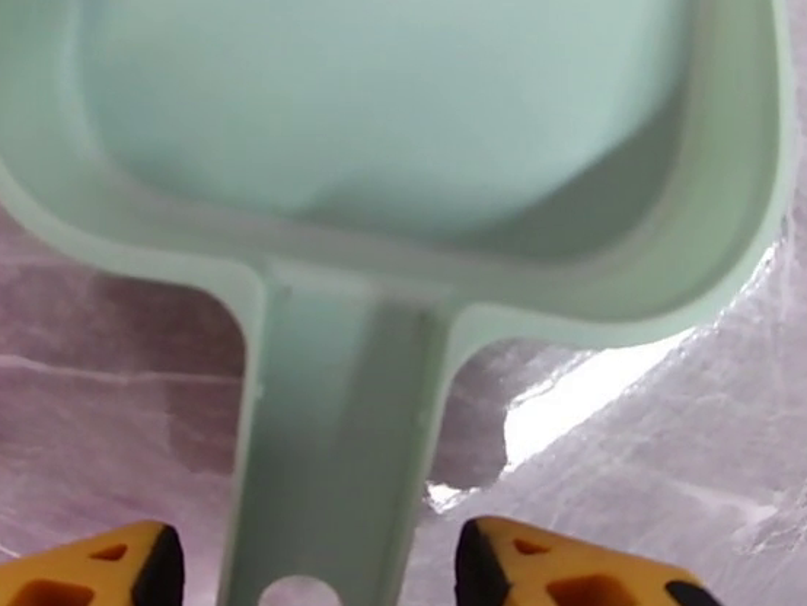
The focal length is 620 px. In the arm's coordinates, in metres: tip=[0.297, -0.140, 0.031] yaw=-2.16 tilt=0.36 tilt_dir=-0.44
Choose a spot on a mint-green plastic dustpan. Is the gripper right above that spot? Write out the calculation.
Mint-green plastic dustpan: at (410, 72)
Where the gripper would land: (340, 544)
Error right in the picture ~ 0.011 m
Error up in the picture ~ 0.076 m
Picture right, in the arm's axes = (cos(yaw), sin(yaw)) = (cos(-2.16), sin(-2.16)) = (-0.556, -0.831)
Picture up, in the arm's axes = (-sin(yaw), cos(yaw)) = (0.831, -0.556)
Move = error right * picture right + error up * picture up = 0.011 * (-0.556, -0.831) + 0.076 * (0.831, -0.556) = (0.057, -0.051) m
New position = tip + move = (0.297, -0.140) + (0.057, -0.051) = (0.354, -0.191) m
Distance to move = sqrt(0.057**2 + (-0.051)**2) = 0.076 m
Lined up (within 0.02 m)? 0.076 >= 0.02, so no
